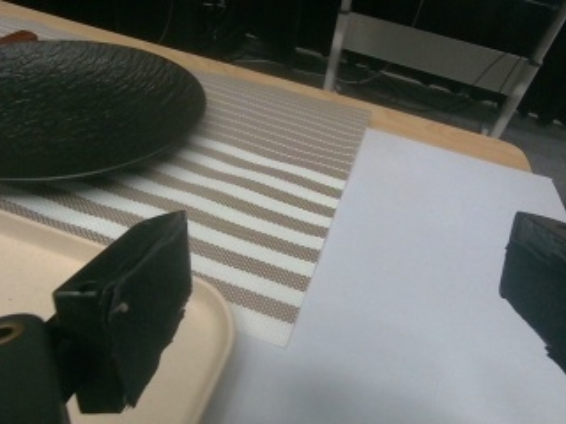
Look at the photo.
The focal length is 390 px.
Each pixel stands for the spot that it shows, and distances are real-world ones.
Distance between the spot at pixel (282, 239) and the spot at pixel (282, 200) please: About 1.5in
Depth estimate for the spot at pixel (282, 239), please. About 9.8in
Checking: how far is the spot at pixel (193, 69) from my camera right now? About 17.5in
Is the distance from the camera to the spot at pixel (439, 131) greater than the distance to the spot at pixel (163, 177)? Yep
